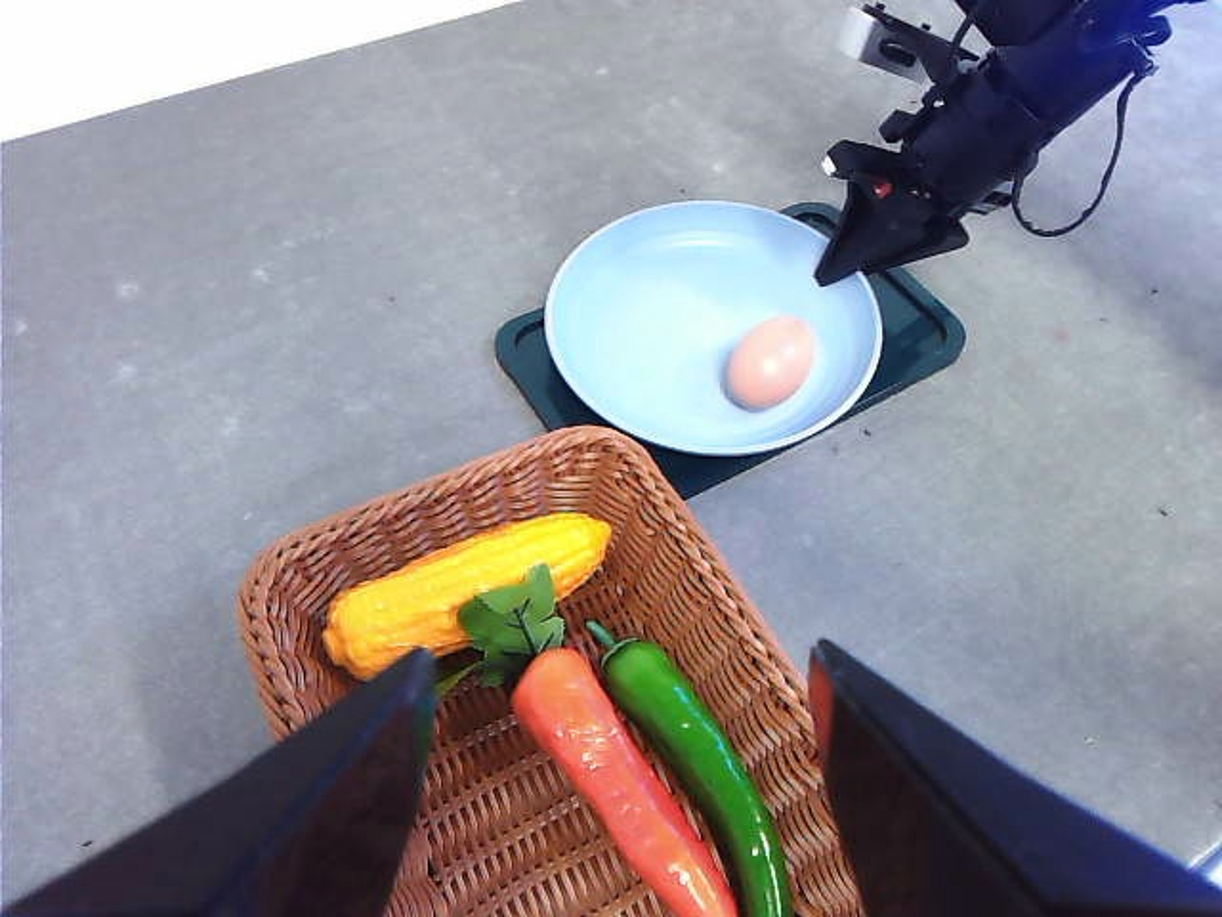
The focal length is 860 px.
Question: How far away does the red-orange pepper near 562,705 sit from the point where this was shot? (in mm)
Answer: Roughly 369 millimetres

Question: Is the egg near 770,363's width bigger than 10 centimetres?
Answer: No

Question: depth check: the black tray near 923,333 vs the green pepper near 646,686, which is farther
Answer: The black tray

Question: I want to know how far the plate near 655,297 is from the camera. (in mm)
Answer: Roughly 582 millimetres

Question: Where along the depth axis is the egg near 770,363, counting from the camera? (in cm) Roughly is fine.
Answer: Roughly 52 centimetres

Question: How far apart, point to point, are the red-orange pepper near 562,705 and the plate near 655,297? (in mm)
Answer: Roughly 305 millimetres

